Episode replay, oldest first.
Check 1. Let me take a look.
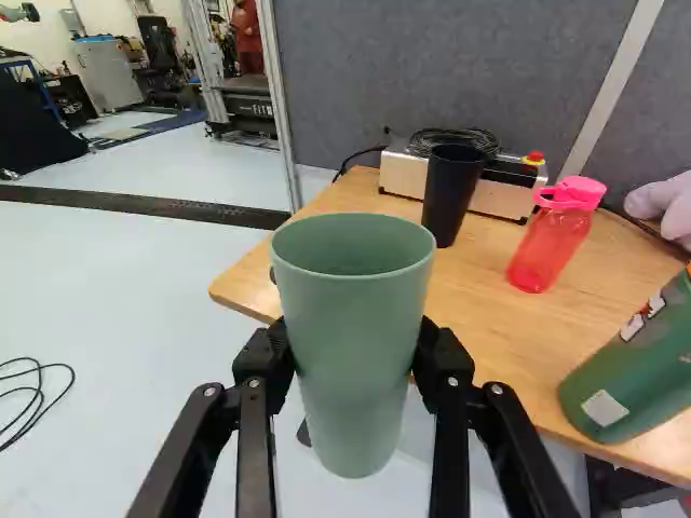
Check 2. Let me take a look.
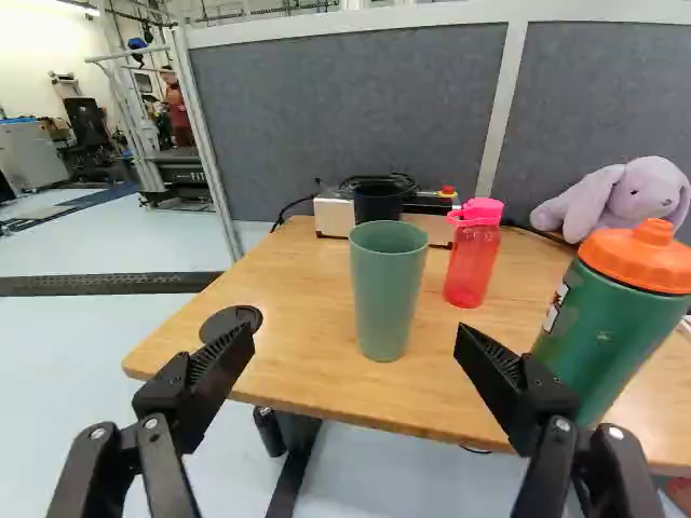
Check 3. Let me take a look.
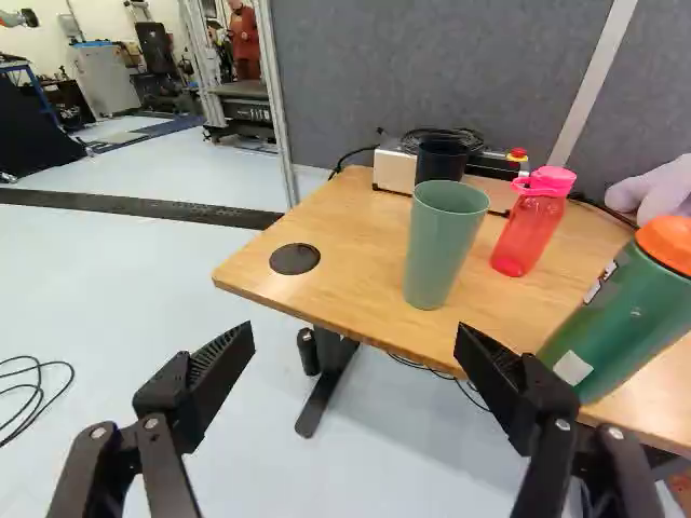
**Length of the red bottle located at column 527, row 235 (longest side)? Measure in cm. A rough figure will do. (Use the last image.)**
around 18 centimetres

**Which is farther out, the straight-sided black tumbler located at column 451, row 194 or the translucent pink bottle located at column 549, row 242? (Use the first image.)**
the straight-sided black tumbler

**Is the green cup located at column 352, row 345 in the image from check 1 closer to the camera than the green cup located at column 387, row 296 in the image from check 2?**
yes

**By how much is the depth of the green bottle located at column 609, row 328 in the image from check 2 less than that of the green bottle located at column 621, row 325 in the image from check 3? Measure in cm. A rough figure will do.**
3 centimetres

